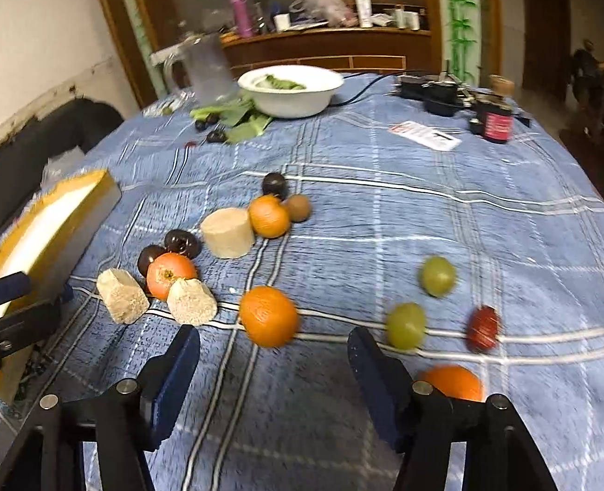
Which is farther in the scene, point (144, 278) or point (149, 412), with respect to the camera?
point (144, 278)

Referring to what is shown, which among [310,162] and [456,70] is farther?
[456,70]

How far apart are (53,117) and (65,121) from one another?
0.242 ft

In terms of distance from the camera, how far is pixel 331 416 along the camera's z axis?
0.412ft

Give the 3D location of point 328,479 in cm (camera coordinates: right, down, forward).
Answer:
(1.6, 10.9, 10.1)

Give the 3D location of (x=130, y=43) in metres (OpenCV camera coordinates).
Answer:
(-0.893, -1.124, 1.051)

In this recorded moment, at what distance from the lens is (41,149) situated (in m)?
0.78

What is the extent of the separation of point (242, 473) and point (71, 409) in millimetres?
93

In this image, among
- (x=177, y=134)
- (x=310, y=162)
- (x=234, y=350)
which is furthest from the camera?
(x=177, y=134)

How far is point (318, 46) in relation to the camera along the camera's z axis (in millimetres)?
875

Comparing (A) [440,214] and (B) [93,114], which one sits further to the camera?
(B) [93,114]

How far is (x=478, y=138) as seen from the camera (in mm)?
309

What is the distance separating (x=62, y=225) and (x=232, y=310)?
203 millimetres

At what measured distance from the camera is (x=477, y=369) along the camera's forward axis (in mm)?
131

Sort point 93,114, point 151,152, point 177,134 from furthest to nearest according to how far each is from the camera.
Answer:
point 93,114, point 177,134, point 151,152

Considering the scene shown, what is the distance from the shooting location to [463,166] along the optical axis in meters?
0.27

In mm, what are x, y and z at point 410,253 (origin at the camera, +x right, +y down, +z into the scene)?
(78, 5, 195)

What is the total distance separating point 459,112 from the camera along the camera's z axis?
37.0 cm

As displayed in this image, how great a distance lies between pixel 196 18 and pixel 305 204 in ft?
4.83

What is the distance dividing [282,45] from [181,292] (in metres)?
1.09

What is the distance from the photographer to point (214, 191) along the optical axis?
267 mm

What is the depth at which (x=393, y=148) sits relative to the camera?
30.0 centimetres
